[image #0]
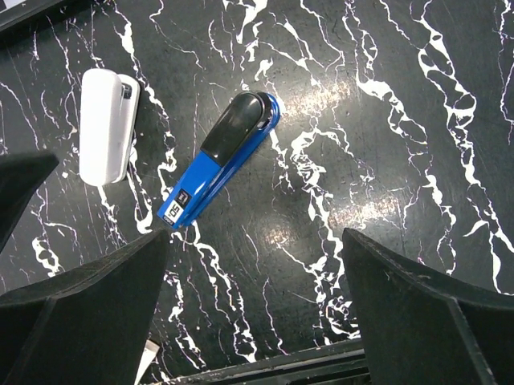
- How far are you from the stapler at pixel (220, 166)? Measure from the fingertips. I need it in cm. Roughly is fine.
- Looks like 12cm.
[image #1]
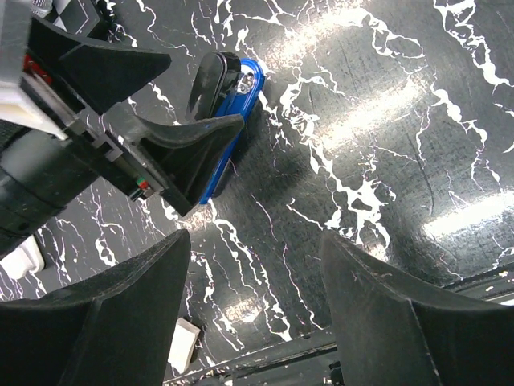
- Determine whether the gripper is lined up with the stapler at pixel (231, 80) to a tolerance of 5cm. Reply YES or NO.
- YES
